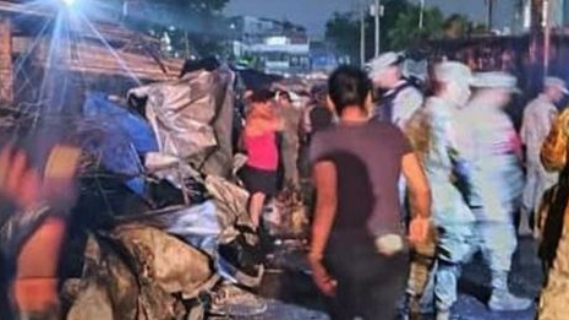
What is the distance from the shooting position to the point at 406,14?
66.7 metres

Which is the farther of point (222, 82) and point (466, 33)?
point (466, 33)

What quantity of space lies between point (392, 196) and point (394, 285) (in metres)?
0.44

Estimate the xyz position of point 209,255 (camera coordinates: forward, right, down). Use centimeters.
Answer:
(853, -58, 74)

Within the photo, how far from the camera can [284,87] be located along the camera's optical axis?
18416mm

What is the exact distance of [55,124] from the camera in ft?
19.1

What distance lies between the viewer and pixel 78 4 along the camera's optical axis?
49.6ft

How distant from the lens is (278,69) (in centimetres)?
4705

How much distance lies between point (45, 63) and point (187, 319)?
6.78 m

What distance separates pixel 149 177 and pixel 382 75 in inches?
124

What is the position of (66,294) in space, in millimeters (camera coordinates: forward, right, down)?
(6387, -1271, 786)

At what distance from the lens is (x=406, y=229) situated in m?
6.07

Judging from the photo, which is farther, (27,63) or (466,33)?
(466,33)

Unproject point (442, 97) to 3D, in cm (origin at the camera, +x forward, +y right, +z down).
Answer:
(800, 116, -46)

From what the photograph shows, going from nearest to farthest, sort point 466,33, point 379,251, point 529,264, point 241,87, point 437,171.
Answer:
point 379,251 → point 437,171 → point 529,264 → point 241,87 → point 466,33

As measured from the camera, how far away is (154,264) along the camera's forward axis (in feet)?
25.9

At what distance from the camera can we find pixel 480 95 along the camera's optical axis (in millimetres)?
8319

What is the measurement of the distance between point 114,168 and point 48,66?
370cm

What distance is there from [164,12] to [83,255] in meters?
30.4

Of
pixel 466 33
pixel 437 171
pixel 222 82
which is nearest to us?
pixel 437 171

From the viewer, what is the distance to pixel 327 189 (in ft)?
17.4

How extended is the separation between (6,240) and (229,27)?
43808mm
